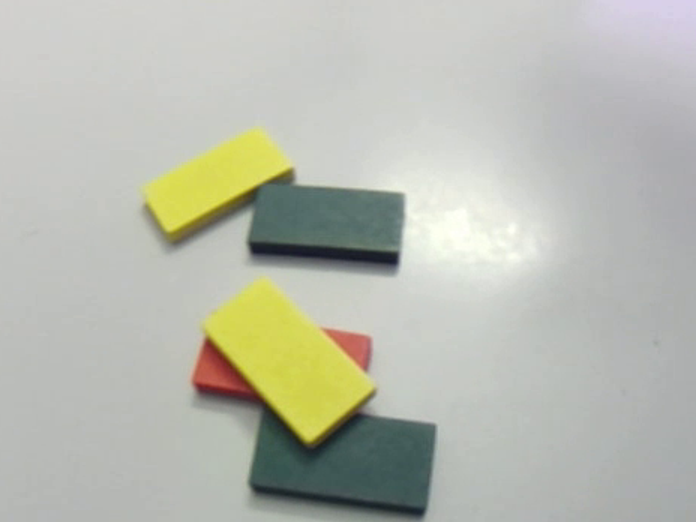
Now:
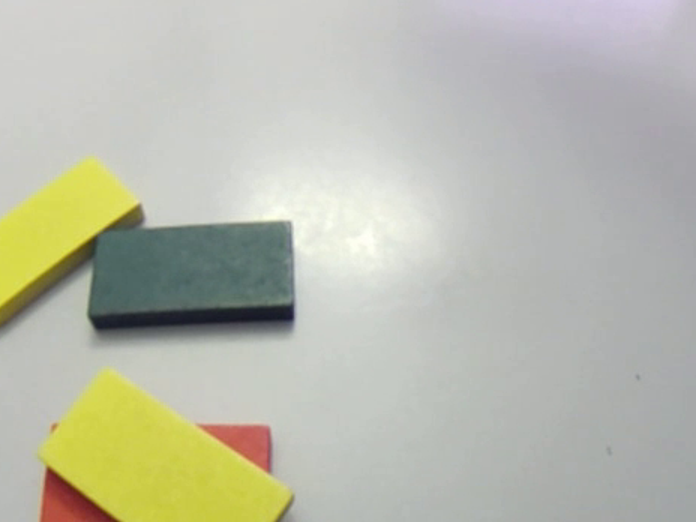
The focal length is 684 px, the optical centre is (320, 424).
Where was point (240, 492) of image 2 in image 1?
[339, 378]
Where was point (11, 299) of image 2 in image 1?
[189, 222]
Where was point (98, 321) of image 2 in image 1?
[253, 247]
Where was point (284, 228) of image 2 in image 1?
[399, 198]
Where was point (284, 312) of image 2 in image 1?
[392, 258]
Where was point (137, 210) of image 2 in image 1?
[290, 171]
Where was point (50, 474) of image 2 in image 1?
[207, 341]
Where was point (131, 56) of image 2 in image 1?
[295, 51]
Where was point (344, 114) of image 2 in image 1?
[458, 118]
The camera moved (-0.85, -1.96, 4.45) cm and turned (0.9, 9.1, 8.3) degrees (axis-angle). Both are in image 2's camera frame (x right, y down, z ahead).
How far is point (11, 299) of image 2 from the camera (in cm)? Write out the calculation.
In image 1: (189, 222)
Lens distortion: too large to triangulate
Depth ≈ 13.1 cm
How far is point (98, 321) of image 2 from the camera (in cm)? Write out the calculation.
In image 1: (253, 247)
Lens distortion: too large to triangulate
Depth ≈ 13.1 cm
